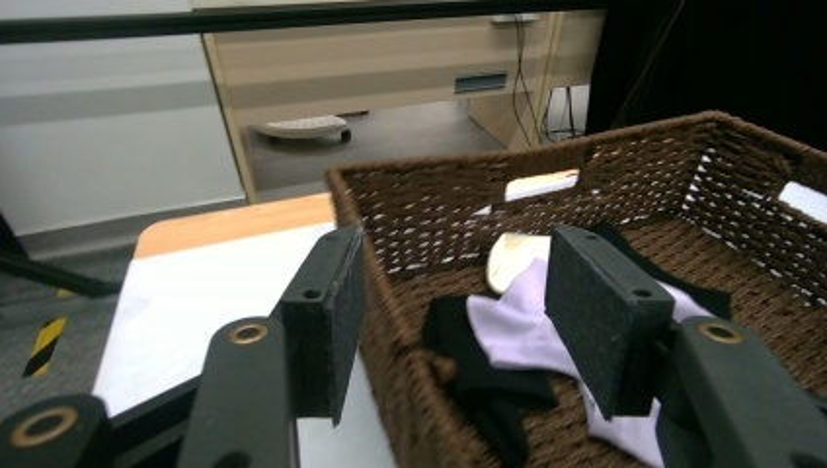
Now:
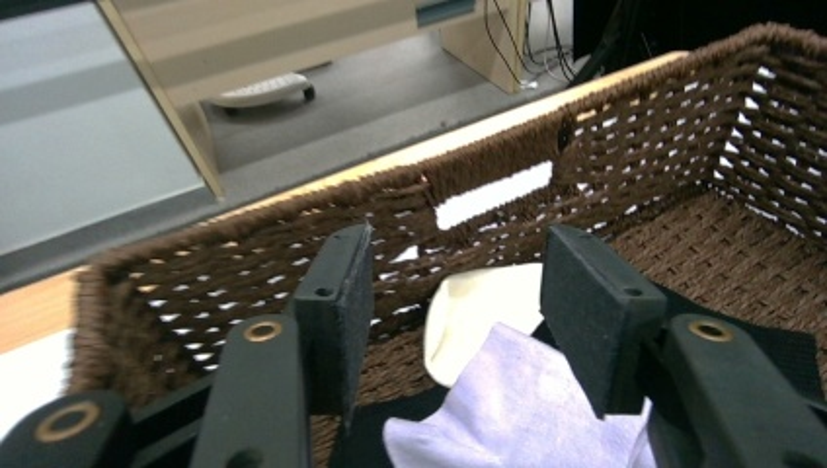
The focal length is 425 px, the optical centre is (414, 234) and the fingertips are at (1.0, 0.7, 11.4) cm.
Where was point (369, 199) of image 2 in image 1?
[473, 167]
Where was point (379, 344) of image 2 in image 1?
[453, 272]
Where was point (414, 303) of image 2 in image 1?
[477, 250]
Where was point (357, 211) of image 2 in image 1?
[466, 172]
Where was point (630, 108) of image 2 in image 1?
[629, 146]
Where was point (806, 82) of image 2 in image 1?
[736, 147]
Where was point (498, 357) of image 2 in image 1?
[537, 273]
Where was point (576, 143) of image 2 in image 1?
[594, 161]
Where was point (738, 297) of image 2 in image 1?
[689, 276]
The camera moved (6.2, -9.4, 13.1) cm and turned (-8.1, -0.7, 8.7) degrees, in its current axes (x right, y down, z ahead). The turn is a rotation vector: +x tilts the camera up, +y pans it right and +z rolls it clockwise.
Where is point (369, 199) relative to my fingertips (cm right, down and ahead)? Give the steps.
Match in image 1: (473, 167)
Lens distortion: small
With the camera's turn undone = (473, 167) rotated by (8.1, 0.7, -8.7) degrees = (465, 95)
Parallax in y = 95 - 199 = -104 px
Pixels from centre = 95 - 234 = -139 px
Depth = (focal length * move down - pixels from centre * move ahead) / parallax = (425 * (-9.4) - (-139) * 13.1) / (-104) = (-3995 - (-1820.9)) / (-104) = -2174.1 / (-104) = 20.9 cm
Right of the camera = (x - centre x) * depth / focal length = (369 - 414) * 20.9 / 425 = -2.2 cm
Down from the camera = (y - centre y) * depth / focal length = (199 - 234) * 20.9 / 425 = -1.7 cm
From the fingertips = (right, down, depth) - fingertips = (-2.2, -1.7, 20.9) - (1.0, 0.7, 11.4) = (-3.2, -2.4, 9.5) cm
Would closing now pinch that exact spot? no
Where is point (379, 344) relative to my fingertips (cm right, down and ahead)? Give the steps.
Match in image 1: (453, 272)
Lens distortion: small
With the camera's turn undone = (453, 272) rotated by (8.1, 0.7, -8.7) degrees = (459, 205)
Parallax in y = 205 - 344 = -139 px
Pixels from centre = 205 - 234 = -29 px
Depth = (focal length * move down - pixels from centre * move ahead) / parallax = (425 * (-9.4) - (-29) * 13.1) / (-139) = (-3995 - (-379.9)) / (-139) = -3615.1 / (-139) = 26.0 cm
Right of the camera = (x - centre x) * depth / focal length = (379 - 414) * 26.0 / 425 = -2.1 cm
Down from the camera = (y - centre y) * depth / focal length = (344 - 234) * 26.0 / 425 = 6.7 cm
From the fingertips = (right, down, depth) - fingertips = (-2.1, 6.7, 26.0) - (1.0, 0.7, 11.4) = (-3.1, 6.0, 14.6) cm
Would closing now pinch that exact spot? no
